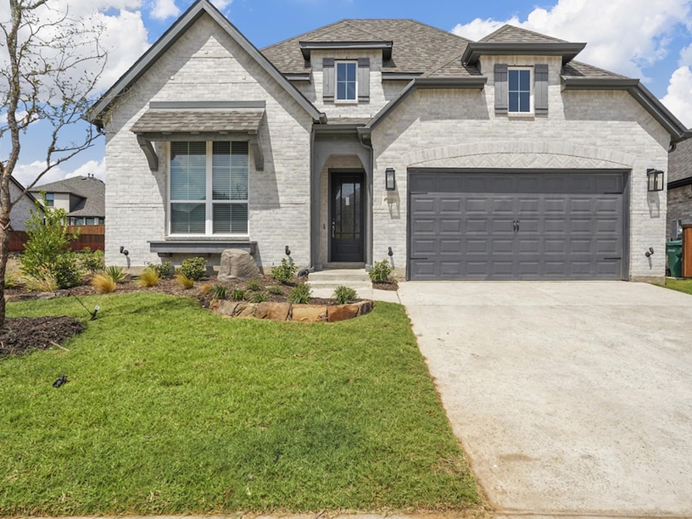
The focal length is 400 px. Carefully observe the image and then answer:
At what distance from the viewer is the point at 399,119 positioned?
1086 centimetres

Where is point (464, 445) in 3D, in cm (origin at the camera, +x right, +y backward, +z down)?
(90, -302, 141)

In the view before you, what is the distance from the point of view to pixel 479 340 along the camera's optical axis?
5.57 metres

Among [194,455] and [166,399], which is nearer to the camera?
[194,455]

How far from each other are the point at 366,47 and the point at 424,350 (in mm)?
10877

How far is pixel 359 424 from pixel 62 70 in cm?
571

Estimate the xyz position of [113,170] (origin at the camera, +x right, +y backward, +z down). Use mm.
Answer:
(-6107, -11004, -2364)

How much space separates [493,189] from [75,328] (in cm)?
973

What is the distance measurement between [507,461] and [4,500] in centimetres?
318

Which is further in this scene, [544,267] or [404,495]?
[544,267]

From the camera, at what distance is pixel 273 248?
1087 cm

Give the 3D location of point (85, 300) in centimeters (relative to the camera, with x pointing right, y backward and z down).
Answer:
(-461, -745, 73)

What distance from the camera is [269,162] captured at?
35.3ft

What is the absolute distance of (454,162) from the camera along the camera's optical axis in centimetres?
1082

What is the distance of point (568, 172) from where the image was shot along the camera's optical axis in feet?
35.4

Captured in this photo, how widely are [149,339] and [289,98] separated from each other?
25.4ft

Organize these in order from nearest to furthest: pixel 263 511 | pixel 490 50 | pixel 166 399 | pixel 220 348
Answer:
pixel 263 511
pixel 166 399
pixel 220 348
pixel 490 50

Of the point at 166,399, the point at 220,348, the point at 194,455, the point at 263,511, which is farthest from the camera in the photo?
the point at 220,348

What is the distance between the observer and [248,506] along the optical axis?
2381mm

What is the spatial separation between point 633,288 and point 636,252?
1.62 meters

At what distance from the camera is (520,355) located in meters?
4.96

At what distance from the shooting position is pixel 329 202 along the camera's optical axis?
42.0 ft
